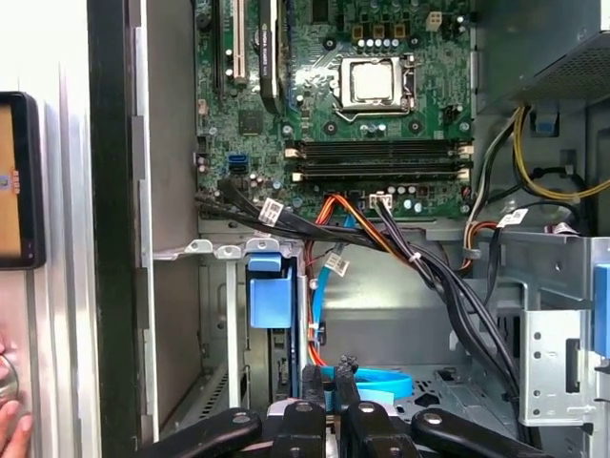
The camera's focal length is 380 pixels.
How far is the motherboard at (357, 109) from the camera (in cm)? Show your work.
Physical size: about 24.1 cm
Edges: (197, 109), (470, 109)
Size in the image = 470 - 197 = 273 px
Depth = focal length * physical size / size in the image = 380 * 24.1 / 273 = 33.5 cm
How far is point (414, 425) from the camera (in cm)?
10.7
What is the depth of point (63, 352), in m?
0.367
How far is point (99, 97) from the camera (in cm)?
18.1
